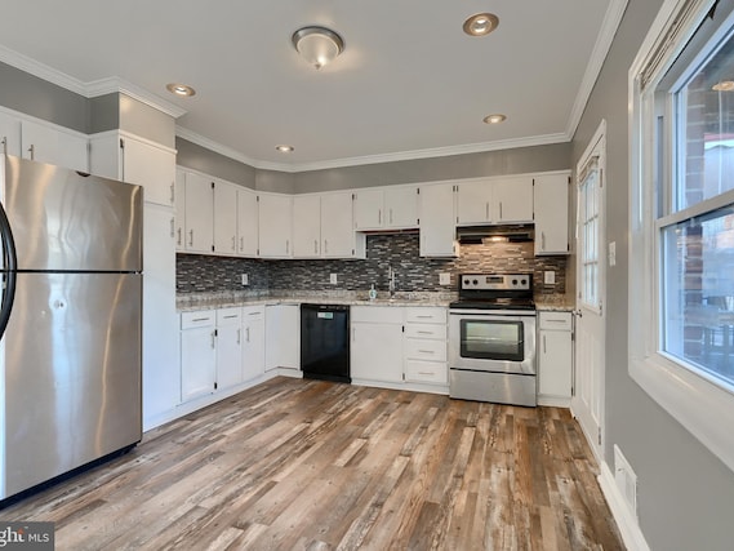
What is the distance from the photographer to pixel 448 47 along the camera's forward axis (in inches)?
86.2

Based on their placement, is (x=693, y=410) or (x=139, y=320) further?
(x=139, y=320)

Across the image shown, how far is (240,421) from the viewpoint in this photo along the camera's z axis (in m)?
3.10

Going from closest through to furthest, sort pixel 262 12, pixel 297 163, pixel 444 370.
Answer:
1. pixel 262 12
2. pixel 444 370
3. pixel 297 163

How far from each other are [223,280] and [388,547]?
331 centimetres

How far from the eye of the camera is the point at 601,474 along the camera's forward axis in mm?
2103

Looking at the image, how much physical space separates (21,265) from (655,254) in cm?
294

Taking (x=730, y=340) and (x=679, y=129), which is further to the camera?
(x=679, y=129)

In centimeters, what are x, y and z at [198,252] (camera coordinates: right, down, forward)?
(-159, -22, 366)

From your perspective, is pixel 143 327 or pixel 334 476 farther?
pixel 143 327

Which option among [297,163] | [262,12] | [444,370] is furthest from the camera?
[297,163]

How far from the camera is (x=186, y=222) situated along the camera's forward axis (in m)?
3.53

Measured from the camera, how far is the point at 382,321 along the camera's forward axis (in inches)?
157

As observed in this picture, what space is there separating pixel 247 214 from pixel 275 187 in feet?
1.76

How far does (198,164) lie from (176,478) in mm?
2748

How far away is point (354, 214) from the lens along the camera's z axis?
433 centimetres

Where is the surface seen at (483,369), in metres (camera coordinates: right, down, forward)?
(1.07, 0.87, 3.50)

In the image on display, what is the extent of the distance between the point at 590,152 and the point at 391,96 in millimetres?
1428

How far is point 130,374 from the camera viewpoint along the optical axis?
252 cm

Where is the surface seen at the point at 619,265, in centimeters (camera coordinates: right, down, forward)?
(121, -5, 179)

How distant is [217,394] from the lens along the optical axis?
3597mm

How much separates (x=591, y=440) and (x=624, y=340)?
1.15m

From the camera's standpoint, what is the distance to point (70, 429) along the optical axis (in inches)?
86.6
